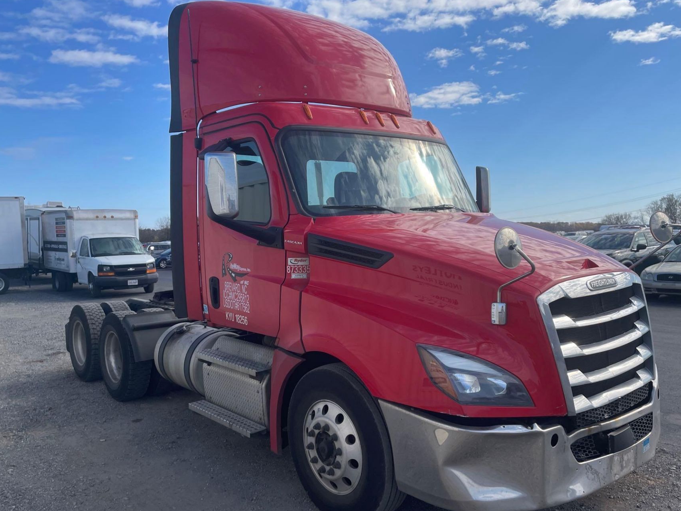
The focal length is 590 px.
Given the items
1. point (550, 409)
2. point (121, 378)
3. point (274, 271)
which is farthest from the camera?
point (121, 378)

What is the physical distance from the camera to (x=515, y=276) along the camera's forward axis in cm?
333

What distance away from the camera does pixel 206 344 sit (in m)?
5.55

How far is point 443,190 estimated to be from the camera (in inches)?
196

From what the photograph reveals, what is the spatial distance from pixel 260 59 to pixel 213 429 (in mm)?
3509

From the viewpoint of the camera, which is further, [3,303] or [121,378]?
[3,303]

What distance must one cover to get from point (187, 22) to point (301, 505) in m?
4.41

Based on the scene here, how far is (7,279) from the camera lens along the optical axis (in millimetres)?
22591

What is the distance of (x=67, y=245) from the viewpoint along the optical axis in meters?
21.1

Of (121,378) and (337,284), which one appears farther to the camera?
(121,378)

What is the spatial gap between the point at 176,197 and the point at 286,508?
10.1ft

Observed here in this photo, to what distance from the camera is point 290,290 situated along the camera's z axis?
4.26 meters

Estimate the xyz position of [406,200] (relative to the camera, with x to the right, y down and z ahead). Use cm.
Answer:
(52, -44, 465)

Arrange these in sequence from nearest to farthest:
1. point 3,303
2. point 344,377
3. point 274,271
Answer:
1. point 344,377
2. point 274,271
3. point 3,303

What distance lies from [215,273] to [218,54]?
196 cm

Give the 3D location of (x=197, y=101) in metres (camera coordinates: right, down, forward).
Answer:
(-1.32, -1.42, 5.47)

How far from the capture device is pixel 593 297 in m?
3.53

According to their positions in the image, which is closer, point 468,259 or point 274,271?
point 468,259

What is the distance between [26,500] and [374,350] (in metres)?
2.90

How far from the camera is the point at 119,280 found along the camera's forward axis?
19.5 meters

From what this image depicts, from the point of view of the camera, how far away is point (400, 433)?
3378 mm

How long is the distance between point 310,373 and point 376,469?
795 millimetres

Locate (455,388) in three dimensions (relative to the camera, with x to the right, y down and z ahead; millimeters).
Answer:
(625, 719, 3174)
